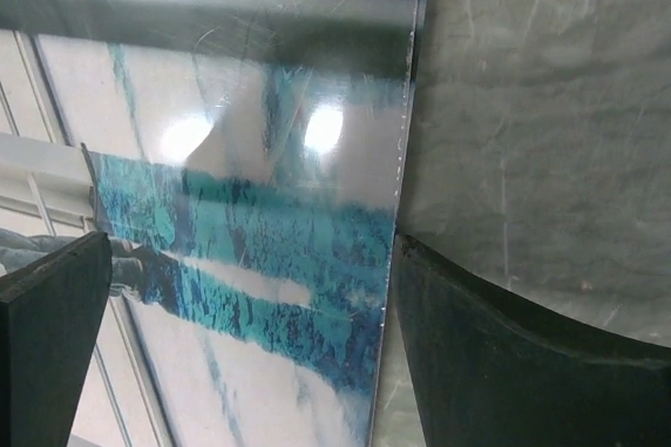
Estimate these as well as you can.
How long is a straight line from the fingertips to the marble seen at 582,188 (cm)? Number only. 8.9
